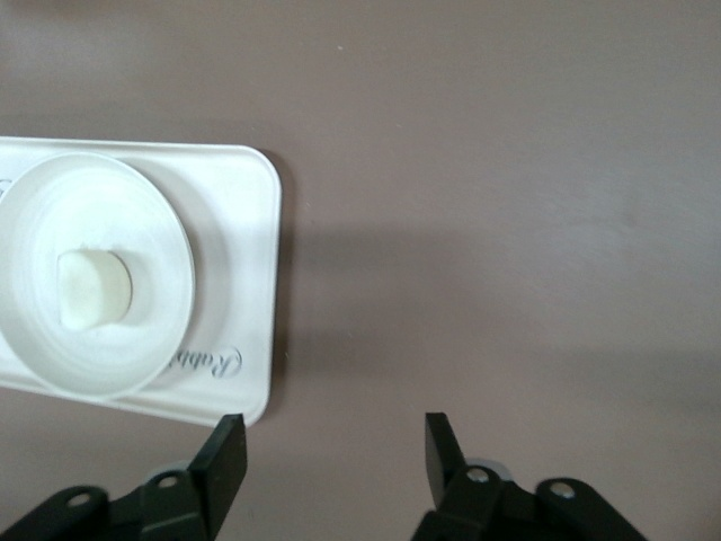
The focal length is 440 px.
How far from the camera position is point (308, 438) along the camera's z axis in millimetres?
344

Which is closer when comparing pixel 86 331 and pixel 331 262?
pixel 331 262

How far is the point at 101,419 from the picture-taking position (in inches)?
15.21

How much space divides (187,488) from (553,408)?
26.5cm

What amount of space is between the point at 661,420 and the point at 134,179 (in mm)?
427

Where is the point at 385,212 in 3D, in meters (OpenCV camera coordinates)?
(0.016, -0.043, 0.316)

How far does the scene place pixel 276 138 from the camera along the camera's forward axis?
0.330 m

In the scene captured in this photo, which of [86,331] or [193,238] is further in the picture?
[86,331]

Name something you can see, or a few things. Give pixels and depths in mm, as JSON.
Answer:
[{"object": "tray", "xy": [243, 281], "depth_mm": 342}, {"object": "bun", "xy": [92, 291], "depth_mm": 327}, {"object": "plate", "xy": [140, 221], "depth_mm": 356}]

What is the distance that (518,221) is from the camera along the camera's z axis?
0.297 metres

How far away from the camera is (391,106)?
0.309 meters

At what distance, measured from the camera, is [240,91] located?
333 millimetres

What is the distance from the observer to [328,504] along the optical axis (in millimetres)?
344

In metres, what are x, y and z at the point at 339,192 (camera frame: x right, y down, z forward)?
(-0.017, -0.059, 0.322)

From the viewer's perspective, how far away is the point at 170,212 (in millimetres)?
343

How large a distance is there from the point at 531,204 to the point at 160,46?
0.310 metres

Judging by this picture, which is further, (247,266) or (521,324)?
(247,266)

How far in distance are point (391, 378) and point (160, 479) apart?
0.748 feet
